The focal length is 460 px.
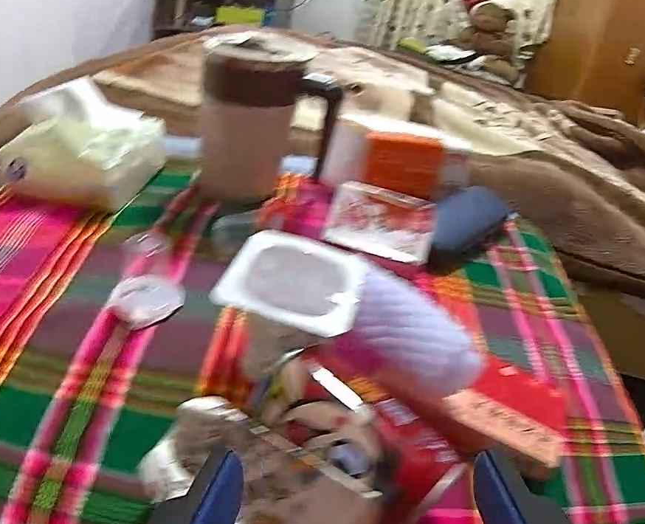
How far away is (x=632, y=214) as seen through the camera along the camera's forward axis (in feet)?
2.167

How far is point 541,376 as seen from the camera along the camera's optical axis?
0.875 feet

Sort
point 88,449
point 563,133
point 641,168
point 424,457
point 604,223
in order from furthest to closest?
point 563,133 → point 641,168 → point 604,223 → point 88,449 → point 424,457

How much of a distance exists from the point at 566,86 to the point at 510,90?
0.402 m

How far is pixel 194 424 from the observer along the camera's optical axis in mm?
158

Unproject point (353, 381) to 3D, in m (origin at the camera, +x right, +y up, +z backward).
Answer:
(0.012, -0.048, -0.179)

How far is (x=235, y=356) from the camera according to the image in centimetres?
24.2

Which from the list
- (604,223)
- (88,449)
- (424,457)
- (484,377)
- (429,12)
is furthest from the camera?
(429,12)

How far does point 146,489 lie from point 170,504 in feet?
0.352

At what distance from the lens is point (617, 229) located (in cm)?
62.5

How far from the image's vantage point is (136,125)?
0.365 meters

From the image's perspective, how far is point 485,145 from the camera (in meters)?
0.844

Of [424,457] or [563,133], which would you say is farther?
[563,133]

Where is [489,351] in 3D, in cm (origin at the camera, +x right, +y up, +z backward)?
(11.0, -5.7, -28.0)

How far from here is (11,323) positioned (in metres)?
0.229

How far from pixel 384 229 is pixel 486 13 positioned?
8.250 feet

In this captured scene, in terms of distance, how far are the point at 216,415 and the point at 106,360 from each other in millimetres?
105

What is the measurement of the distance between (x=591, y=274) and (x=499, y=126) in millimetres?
628

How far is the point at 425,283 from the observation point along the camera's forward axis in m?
0.330

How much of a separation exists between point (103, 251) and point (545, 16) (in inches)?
106.46

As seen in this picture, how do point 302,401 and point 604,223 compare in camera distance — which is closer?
point 302,401

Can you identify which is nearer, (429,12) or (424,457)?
(424,457)

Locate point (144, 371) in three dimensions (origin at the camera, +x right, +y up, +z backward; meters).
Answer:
(-0.095, -0.055, -0.223)
